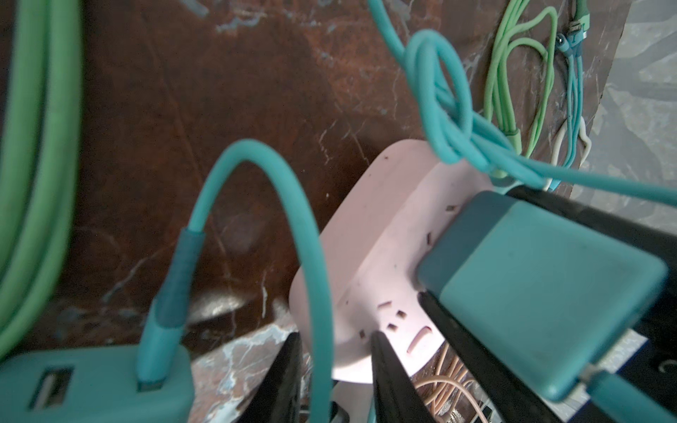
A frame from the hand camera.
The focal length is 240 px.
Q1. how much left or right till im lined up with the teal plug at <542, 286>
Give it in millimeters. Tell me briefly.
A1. About 54mm to the right, I think.

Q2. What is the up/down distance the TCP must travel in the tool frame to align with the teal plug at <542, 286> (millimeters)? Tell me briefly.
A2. That's 44mm up, gripper frame.

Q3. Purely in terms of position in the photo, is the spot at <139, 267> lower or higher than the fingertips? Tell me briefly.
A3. The spot at <139, 267> is higher in the photo.

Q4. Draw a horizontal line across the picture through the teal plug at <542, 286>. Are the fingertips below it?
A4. Yes.

